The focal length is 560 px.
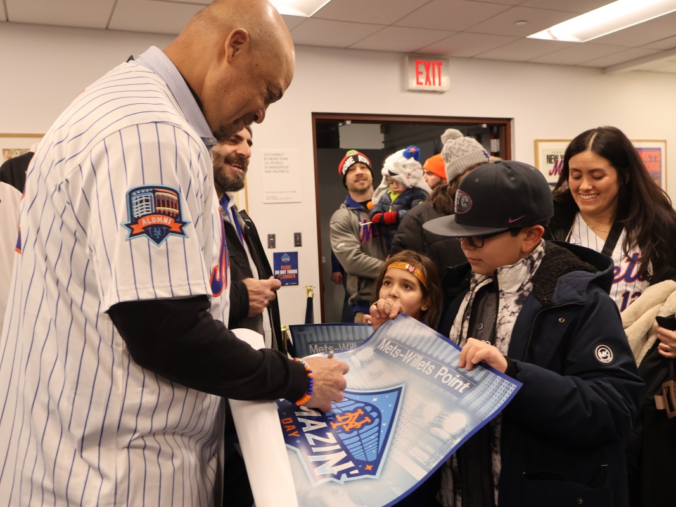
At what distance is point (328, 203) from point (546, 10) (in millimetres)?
3362

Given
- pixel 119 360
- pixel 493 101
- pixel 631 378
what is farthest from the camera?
pixel 493 101

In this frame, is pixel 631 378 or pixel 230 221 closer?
pixel 631 378

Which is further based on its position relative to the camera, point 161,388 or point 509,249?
point 509,249

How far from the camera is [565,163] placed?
2.41m

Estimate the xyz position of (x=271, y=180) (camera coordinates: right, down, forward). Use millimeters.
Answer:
(-604, -664, 5084)

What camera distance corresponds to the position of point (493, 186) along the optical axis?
4.44 feet

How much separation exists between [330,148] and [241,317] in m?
4.96

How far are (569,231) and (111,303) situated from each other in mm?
2030

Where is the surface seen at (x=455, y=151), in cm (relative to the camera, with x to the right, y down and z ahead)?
(54, -47, 258)

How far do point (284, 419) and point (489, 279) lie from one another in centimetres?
66

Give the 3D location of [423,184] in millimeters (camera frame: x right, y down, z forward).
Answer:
(568, -457, 3729)

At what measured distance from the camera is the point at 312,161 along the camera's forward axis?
17.3 feet

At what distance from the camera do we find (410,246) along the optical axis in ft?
8.39

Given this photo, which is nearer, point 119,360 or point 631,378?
point 119,360

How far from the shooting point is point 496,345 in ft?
4.42

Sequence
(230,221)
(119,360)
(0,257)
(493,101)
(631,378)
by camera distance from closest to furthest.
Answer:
(119,360), (631,378), (230,221), (0,257), (493,101)

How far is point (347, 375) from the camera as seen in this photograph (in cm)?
127

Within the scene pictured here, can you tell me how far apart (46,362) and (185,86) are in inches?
21.9

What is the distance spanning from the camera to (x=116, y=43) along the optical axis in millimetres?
4540

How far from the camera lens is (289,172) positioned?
5147mm

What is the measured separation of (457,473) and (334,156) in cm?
615

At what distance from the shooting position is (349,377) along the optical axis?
126 centimetres
